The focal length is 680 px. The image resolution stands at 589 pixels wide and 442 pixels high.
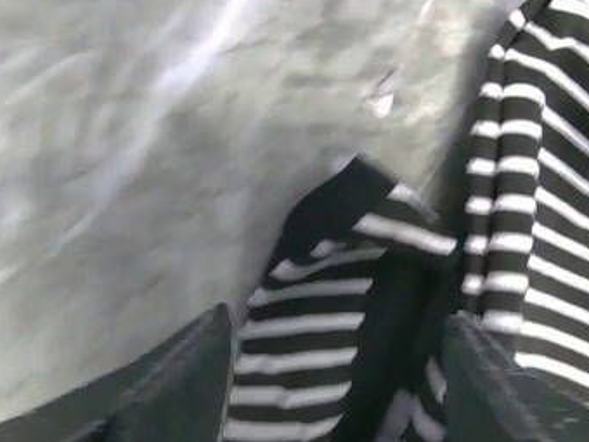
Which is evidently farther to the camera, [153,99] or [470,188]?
[470,188]

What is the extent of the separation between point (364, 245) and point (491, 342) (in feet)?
0.165

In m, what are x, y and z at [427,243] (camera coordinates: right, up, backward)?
(0.032, -0.006, -0.163)

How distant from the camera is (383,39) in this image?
16.5 centimetres

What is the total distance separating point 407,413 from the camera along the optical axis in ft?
0.589

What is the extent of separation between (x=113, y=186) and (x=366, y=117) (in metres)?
0.063

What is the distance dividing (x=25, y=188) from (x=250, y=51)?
5.4 centimetres

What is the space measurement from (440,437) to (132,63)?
4.39 inches

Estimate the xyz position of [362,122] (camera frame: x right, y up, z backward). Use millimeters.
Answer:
(17, 24, -169)

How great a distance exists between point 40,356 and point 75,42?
0.066 m

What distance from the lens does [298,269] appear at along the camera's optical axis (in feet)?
0.541

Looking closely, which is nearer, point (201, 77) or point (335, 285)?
point (201, 77)

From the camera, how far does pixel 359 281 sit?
0.174m

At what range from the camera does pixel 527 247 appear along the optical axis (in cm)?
16.3

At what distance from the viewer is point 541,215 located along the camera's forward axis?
191 millimetres

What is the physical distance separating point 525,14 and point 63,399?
0.458ft

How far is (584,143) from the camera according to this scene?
0.625 ft

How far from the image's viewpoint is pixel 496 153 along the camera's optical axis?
164mm

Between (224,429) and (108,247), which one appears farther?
(224,429)

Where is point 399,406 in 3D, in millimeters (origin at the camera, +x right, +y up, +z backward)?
(29, -51, -183)

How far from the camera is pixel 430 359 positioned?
0.176 meters
